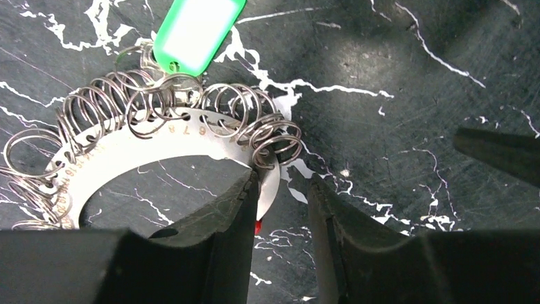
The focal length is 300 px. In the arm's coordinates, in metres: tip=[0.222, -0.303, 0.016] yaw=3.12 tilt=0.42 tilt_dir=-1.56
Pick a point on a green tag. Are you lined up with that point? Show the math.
Green tag: at (208, 3)
Where the gripper would land: (281, 175)
Gap right in the image ≈ -0.028 m
Gap up in the image ≈ 0.078 m
Image right, in the arm's axes = (cos(yaw), sin(yaw)) = (cos(3.12), sin(3.12)) = (-1.000, 0.022)
Image up, in the arm's axes = (-sin(yaw), cos(yaw)) = (-0.022, -1.000)
Move = gap right * image right + gap up * image up = -0.028 * (-1.000, 0.022) + 0.078 * (-0.022, -1.000) = (0.026, -0.079) m
New position = tip + move = (0.222, -0.303) + (0.026, -0.079) = (0.248, -0.382) m
Length of the move = sqrt(0.026^2 + (-0.079)^2) = 0.083 m
Lined up (within 0.02 m)? 0.083 >= 0.02, so no
